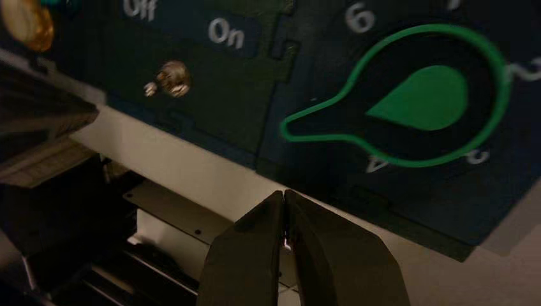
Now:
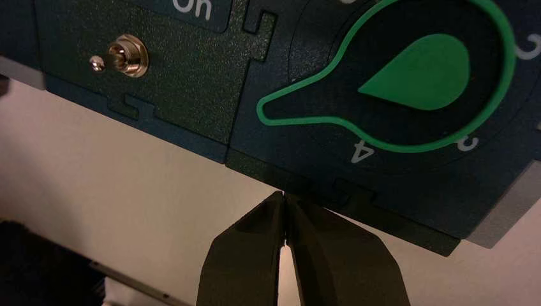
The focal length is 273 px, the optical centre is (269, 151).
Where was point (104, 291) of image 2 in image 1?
[136, 223]
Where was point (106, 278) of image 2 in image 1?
[139, 211]
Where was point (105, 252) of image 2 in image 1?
[141, 156]
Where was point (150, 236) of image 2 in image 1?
hidden
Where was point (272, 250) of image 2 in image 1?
on the gripper
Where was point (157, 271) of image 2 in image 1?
[196, 176]
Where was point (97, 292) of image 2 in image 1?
[127, 221]
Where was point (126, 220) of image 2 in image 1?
hidden
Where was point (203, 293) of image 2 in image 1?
on the gripper
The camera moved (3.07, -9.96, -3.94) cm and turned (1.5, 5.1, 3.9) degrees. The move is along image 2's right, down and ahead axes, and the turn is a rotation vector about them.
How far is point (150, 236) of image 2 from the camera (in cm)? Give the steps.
Match in image 1: hidden, so can't triangulate
Estimated depth ≈ 29.0 cm
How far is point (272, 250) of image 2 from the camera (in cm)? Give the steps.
Match in image 1: it moves with the camera, so can't triangulate
Estimated depth ≈ 7.7 cm
